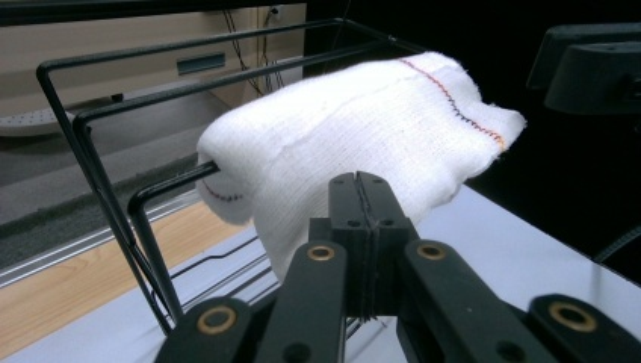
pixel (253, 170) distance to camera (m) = 0.12
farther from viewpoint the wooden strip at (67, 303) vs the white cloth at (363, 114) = wooden strip
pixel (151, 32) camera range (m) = 1.18
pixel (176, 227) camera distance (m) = 0.43
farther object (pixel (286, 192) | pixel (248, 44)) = pixel (248, 44)
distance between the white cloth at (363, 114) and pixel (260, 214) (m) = 0.06
